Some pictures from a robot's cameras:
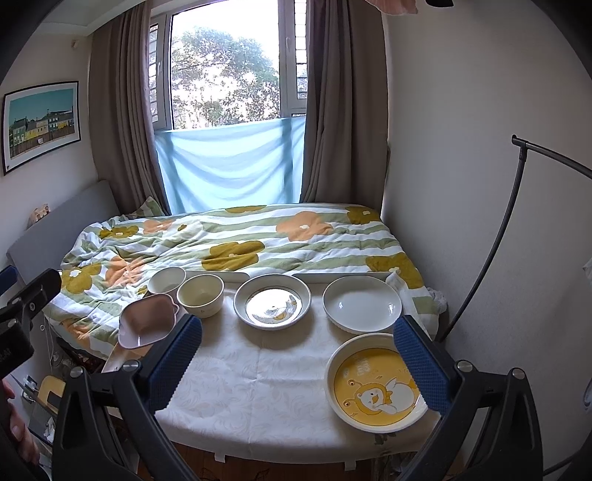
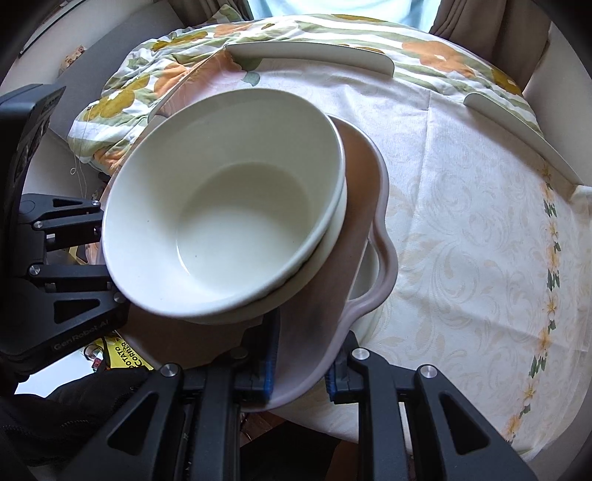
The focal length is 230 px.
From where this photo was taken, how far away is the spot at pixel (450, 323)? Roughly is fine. It's 14 cm away.
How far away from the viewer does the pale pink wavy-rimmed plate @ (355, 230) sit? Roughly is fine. Roughly 9 cm.
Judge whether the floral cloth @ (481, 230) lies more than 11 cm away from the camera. Yep.
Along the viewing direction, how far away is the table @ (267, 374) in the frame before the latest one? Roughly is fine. I'd say 36 cm.
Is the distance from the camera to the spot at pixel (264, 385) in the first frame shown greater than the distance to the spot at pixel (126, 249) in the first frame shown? Nope.
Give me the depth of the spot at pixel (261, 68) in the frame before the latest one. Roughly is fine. The depth is 120 cm.
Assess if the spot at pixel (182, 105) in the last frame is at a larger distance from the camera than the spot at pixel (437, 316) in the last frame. Yep.
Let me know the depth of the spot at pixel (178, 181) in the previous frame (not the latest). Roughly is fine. I'd say 154 cm.
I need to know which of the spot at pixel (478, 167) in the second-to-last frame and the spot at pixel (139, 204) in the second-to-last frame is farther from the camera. the spot at pixel (139, 204) in the second-to-last frame
